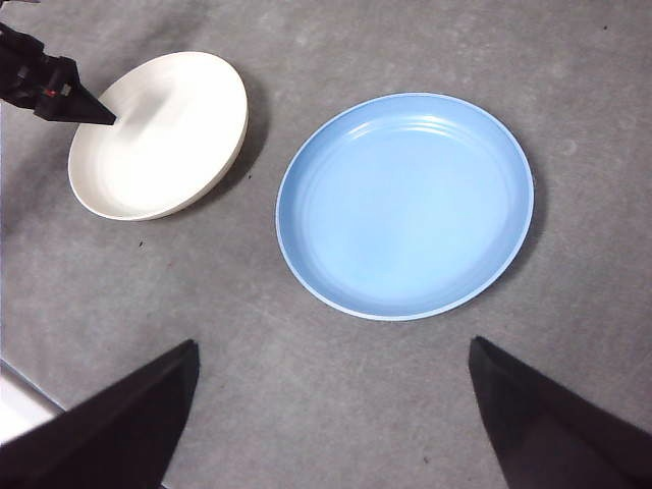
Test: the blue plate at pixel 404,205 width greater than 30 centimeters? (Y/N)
N
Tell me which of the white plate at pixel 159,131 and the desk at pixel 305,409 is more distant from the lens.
the white plate
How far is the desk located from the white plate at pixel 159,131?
around 32.8 centimeters
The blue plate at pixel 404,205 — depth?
around 37.9 centimeters
